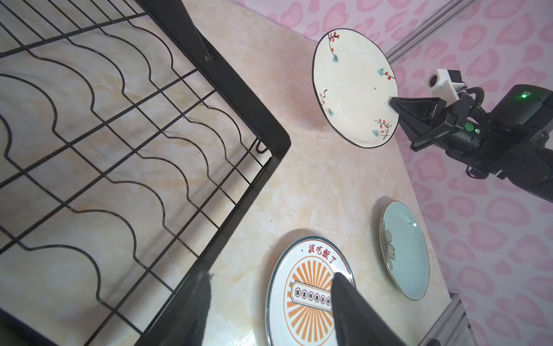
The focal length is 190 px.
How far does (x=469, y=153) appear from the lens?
1.076 feet

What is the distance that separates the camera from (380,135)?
336mm

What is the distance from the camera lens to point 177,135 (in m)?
0.242

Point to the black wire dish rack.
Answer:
[119, 120]

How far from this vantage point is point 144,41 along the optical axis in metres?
0.242

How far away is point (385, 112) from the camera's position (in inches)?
13.93

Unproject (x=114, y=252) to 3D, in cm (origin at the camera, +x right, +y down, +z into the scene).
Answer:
(-14.8, 7.1, 18.5)

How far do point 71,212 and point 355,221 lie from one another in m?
0.434

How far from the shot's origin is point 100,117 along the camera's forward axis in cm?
20.1

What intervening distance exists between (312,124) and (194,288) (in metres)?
0.391

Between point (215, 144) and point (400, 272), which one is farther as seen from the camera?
point (400, 272)

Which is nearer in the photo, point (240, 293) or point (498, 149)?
point (240, 293)

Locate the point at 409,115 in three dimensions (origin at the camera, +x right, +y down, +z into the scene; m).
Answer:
(0.254, -0.097, 0.348)

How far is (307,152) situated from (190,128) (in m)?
0.223

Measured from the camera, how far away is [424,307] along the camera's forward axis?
1.489 ft

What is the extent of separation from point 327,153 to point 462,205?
471 mm

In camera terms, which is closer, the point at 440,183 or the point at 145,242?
the point at 145,242

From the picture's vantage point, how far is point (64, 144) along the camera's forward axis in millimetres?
181
